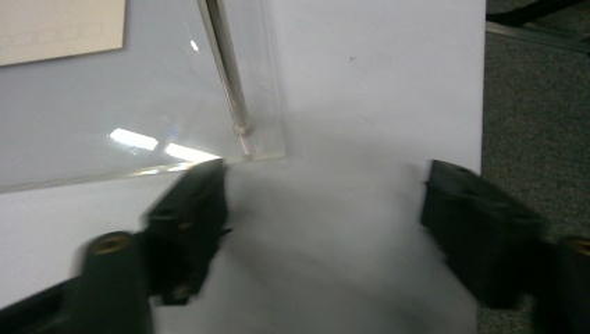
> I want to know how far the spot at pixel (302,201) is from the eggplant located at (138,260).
not in frame
> How far would I have to move to get from the spot at pixel (490,149) to the metal pin located at (227,66) in a straight line?
94.6 cm
